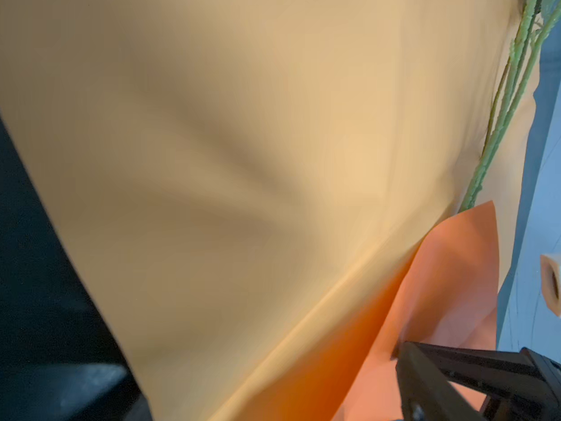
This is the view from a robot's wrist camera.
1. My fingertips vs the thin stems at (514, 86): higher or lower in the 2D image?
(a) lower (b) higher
a
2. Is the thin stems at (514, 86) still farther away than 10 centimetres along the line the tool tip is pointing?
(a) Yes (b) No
a
